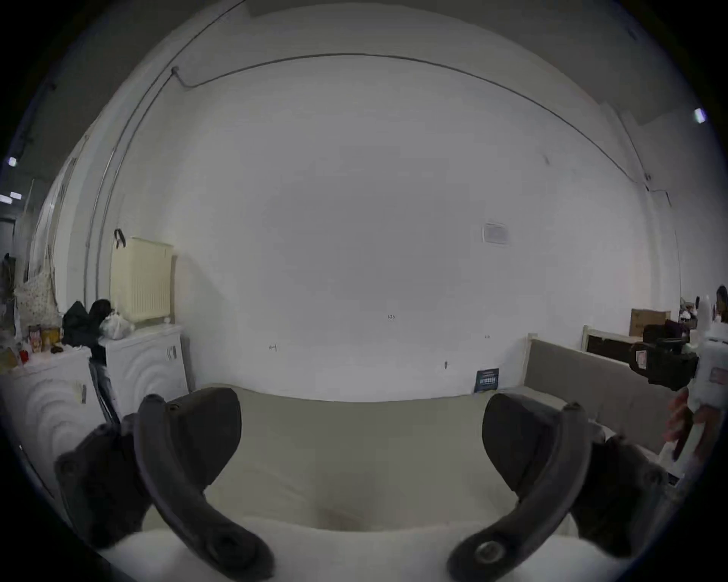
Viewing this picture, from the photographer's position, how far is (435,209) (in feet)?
3.677

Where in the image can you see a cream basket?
(141, 278)

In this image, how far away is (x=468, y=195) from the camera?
3.687ft

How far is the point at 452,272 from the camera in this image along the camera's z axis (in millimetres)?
1127

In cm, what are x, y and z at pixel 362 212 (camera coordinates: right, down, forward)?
(-1.1, -43.1, 111.1)

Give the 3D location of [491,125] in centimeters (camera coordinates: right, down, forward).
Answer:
(96.4, -126.1, 111.7)

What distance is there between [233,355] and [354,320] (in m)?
0.761

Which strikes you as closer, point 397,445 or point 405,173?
point 397,445

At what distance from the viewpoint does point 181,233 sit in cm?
107.9

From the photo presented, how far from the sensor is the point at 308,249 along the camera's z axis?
1.103 m

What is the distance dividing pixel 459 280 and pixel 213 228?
150.8cm

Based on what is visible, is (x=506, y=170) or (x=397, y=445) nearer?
(x=397, y=445)

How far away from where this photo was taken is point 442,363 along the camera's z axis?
1132 mm

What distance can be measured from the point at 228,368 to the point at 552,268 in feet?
7.412

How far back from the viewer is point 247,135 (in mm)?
1088

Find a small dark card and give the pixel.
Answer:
(488, 379)

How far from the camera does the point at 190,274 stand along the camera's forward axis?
108.2 centimetres

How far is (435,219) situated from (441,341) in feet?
2.237
